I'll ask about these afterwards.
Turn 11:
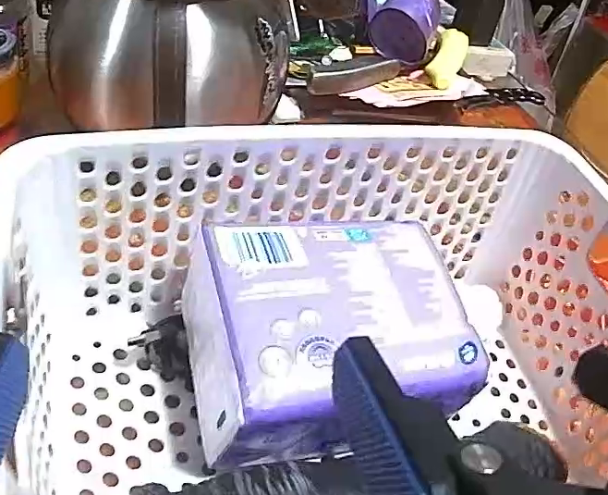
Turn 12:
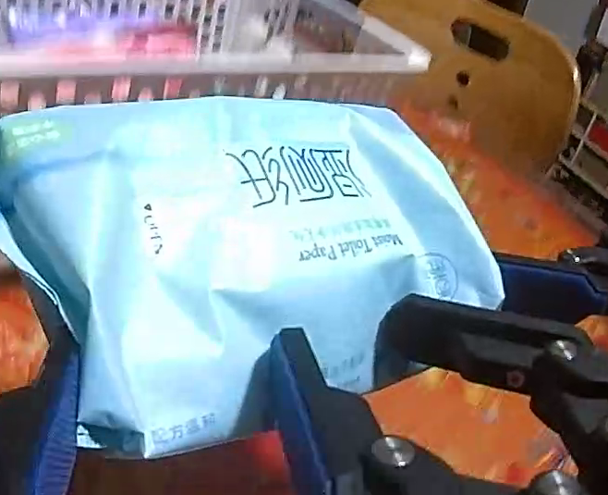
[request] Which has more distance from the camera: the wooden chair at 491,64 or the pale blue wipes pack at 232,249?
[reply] the wooden chair
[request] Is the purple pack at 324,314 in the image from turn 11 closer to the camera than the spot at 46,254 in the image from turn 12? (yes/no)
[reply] no
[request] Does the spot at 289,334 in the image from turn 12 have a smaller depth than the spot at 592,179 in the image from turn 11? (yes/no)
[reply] yes
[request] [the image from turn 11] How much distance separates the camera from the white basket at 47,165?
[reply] 20.8 cm
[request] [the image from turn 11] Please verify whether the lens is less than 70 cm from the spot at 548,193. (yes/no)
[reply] yes
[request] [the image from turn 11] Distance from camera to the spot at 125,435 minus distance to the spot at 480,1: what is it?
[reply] -35.8 cm
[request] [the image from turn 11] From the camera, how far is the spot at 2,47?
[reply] 34.7 cm
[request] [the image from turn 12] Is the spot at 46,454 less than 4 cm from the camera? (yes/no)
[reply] no
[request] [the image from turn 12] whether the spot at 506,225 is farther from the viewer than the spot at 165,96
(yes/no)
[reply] yes
